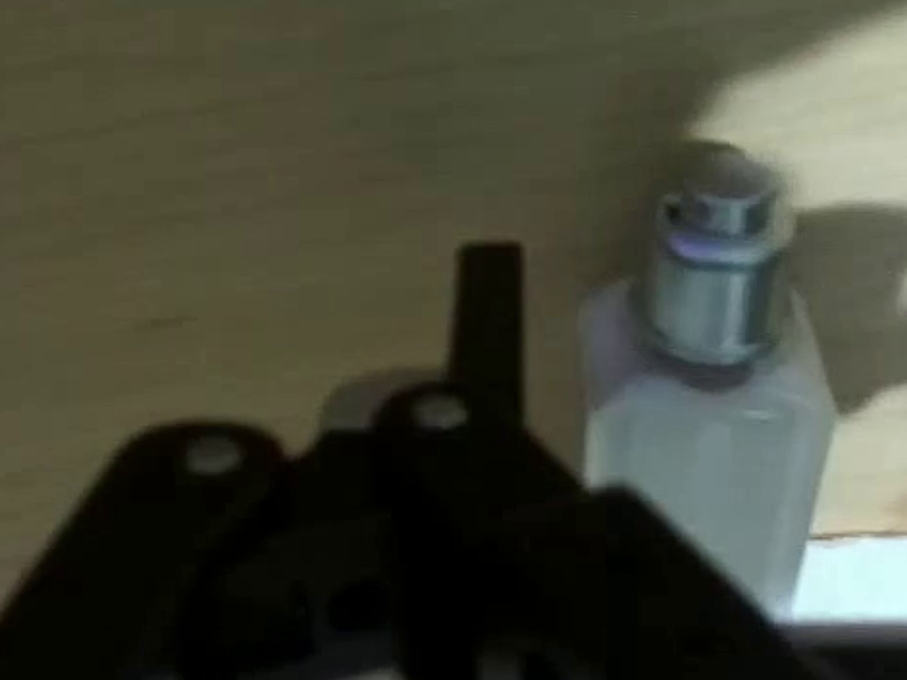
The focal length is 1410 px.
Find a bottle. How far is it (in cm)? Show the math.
Location: (711, 407)
Opposite edges: (584, 383), (825, 380)
Size in the image = sqrt((825 - 584)**2 + (383 - 380)**2) = 241 px
Actual size ~ 3.0 cm
Depth = focal length * actual size / size in the image = 1410 * 3.0 / 241 = 17.6 cm
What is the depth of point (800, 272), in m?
0.187
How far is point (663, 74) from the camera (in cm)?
16.6
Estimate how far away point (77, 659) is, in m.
0.091
